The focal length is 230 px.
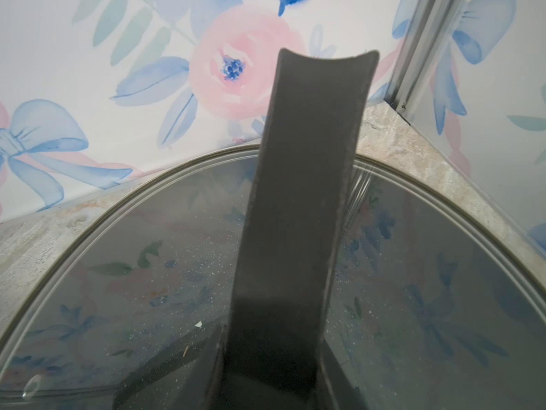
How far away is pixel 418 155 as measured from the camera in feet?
1.024

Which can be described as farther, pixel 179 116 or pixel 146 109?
pixel 179 116

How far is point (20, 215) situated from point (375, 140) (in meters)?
0.508

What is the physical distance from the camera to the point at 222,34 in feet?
0.848

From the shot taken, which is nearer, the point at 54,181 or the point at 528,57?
the point at 528,57

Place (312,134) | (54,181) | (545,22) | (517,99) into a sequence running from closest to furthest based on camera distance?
(312,134) → (545,22) → (517,99) → (54,181)

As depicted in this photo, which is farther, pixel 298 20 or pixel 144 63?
pixel 298 20

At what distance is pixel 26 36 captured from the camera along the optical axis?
0.670 feet

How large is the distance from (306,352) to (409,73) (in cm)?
42.5

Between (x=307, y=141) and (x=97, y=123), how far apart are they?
0.301 m

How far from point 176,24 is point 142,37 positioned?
0.036 m

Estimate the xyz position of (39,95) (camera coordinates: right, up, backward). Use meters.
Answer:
(-0.240, 0.105, -0.236)

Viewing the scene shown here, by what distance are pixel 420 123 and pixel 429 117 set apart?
1.8 cm

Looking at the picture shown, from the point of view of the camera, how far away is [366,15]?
11.81 inches

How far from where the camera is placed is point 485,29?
26.8 centimetres

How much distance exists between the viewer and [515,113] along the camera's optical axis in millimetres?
266

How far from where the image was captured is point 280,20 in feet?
0.883

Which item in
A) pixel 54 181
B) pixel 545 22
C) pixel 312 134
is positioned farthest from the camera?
pixel 54 181

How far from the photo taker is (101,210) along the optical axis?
30.9cm

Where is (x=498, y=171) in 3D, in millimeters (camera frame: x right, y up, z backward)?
(294, 41, -301)

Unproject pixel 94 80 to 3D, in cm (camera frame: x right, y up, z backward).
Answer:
(-19.0, 12.3, -24.4)

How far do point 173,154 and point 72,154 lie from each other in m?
0.117

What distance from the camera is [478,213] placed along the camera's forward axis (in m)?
0.262
